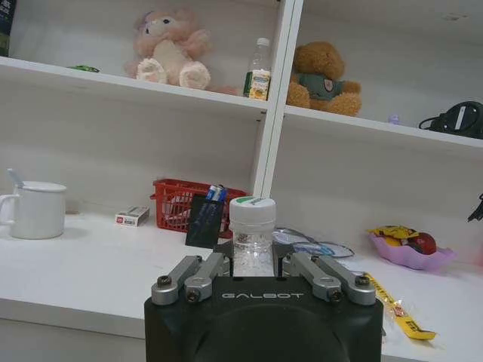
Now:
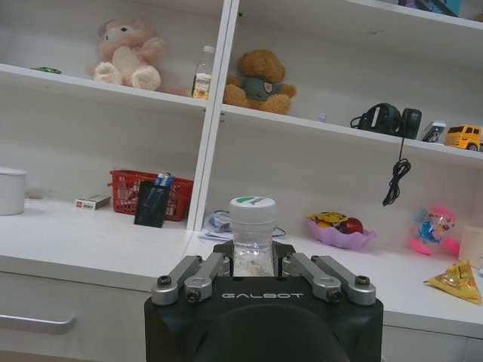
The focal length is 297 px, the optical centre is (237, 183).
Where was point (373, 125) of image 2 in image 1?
[457, 127]
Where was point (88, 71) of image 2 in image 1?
[127, 69]
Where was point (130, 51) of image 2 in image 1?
[173, 46]
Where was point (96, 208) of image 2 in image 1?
[138, 224]
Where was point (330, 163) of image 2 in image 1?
[393, 169]
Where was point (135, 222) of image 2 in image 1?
[186, 243]
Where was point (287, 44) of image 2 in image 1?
[345, 35]
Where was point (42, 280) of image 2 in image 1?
[102, 335]
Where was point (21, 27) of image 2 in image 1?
[52, 23]
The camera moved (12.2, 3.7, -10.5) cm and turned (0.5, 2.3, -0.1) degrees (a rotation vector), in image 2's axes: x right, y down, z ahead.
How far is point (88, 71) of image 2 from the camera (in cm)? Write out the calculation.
Same point in image 1: (127, 69)
Lens distortion: small
Without the rotation = (127, 69) rotated by (-0.5, -2.3, 0.1) degrees = (114, 70)
Parallax in x = 114 − 88 = 26 px
Pixels from centre = 114 − 237 = -123 px
Depth = (focal length × move right − pixels from centre × move ahead) / parallax = (297 × 12.2 − (-123) × (-10.5)) / 26 = (3623.4 − 1291.5) / 26 = 2331.9 / 26 = 89.7 cm
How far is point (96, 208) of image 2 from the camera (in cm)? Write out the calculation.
Same point in image 1: (138, 224)
Lens distortion: small
Without the rotation = (138, 224) rotated by (-0.5, -2.3, 0.1) degrees = (124, 227)
Parallax in x = 124 − 96 = 28 px
Pixels from centre = 124 − 237 = -113 px
Depth = (focal length × move right − pixels from centre × move ahead) / parallax = (297 × 12.2 − (-113) × (-10.5)) / 28 = (3623.4 − 1186.5) / 28 = 2436.9 / 28 = 87.0 cm
